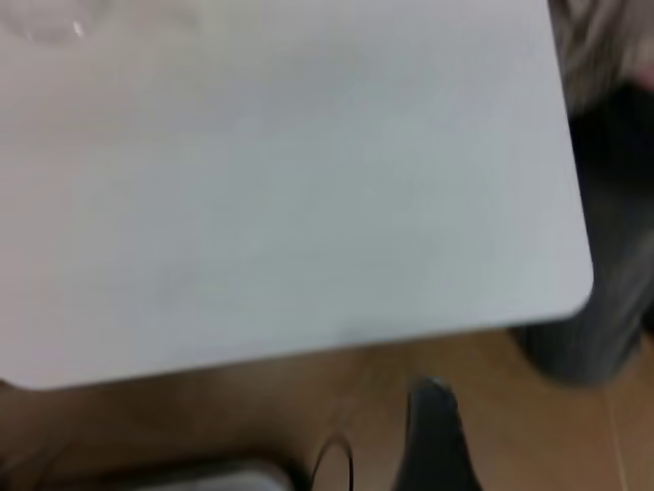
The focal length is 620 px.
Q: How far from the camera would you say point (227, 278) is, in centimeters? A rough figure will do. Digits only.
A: 43
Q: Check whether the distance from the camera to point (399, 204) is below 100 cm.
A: Yes.
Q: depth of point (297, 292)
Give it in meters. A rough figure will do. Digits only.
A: 0.44
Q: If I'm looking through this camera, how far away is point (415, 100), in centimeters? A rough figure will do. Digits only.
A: 45
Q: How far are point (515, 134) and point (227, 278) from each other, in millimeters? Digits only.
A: 233
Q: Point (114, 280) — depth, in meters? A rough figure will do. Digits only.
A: 0.43
